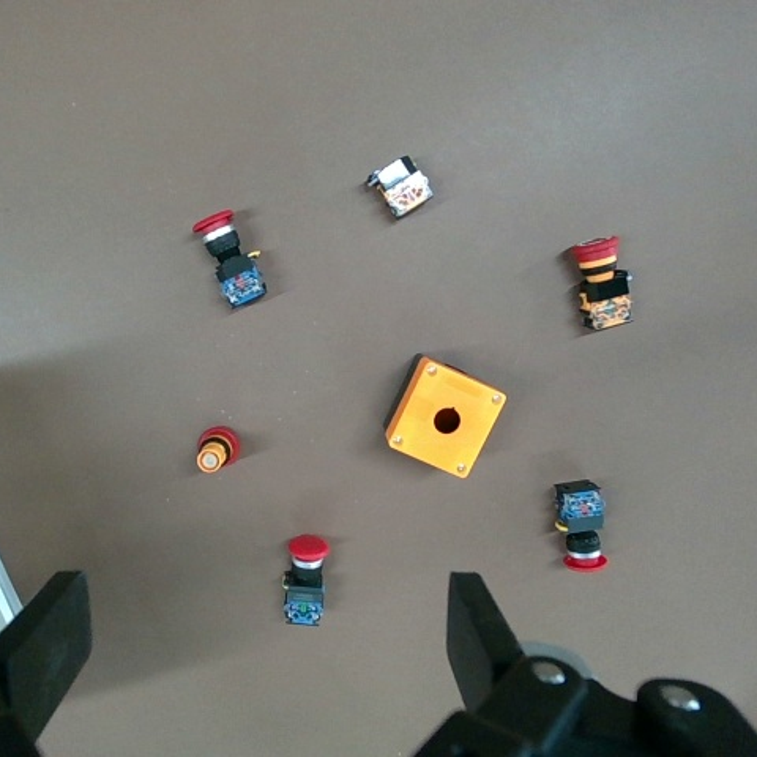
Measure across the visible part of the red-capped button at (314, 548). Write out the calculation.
True size ≈ 3.6 cm
Opposite edges: (289, 548), (328, 548)
Size in the image = 328 - 289 = 39 px
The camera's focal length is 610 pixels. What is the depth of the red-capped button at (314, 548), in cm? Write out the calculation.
Distance = focal length * true size / size in the image = 610 * 3.6 / 39 = 56.3 cm
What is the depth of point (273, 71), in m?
0.510
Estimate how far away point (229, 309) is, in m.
0.545
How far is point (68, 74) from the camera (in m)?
0.512
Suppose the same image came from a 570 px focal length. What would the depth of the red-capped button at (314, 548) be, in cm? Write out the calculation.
Distance = focal length * true size / size in the image = 570 * 3.6 / 39 = 52.6 cm
